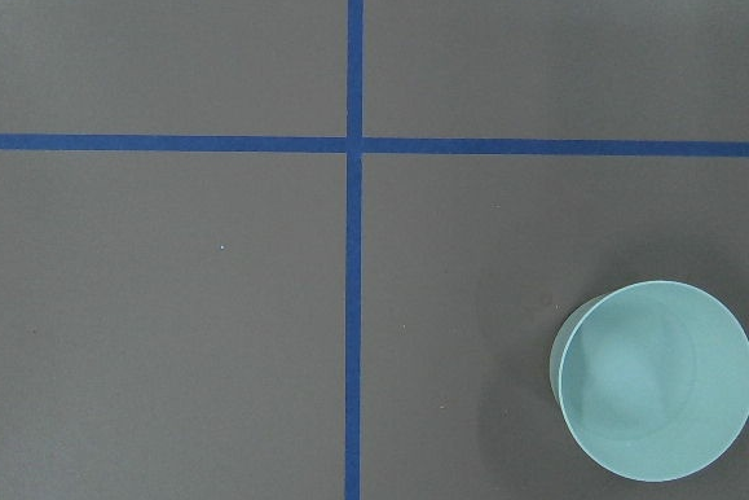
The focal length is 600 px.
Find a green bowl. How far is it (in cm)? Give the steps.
Location: (652, 378)
Opposite edges: (621, 287), (691, 474)
Apparent size = sqrt((691 - 621)^2 + (474 - 287)^2) = 200 px
Physical size: about 12.2 cm
Depth = focal length * physical size / apparent size = 600 * 12.2 / 200 = 36.6 cm
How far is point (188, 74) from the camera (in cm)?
39.1
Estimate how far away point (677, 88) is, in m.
0.399
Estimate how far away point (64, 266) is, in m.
0.393
